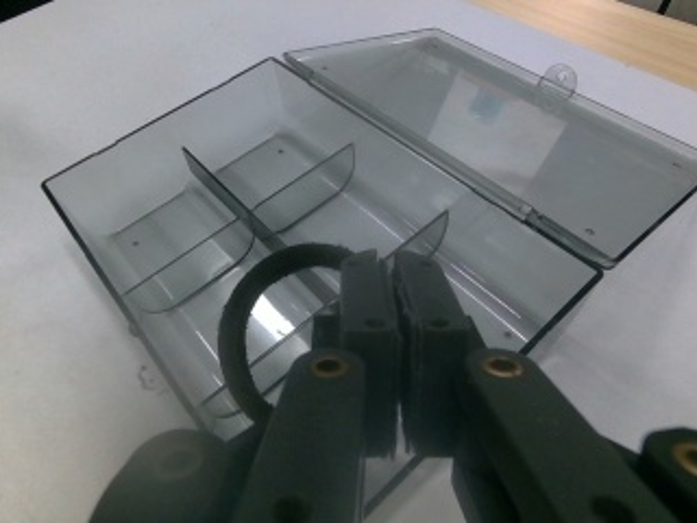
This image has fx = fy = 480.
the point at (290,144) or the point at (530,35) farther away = point at (530,35)
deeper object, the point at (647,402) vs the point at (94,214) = point at (94,214)
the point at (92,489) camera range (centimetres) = 16.5
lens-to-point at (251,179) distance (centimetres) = 24.5
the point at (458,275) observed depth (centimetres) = 19.9
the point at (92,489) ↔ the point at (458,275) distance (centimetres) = 15.9
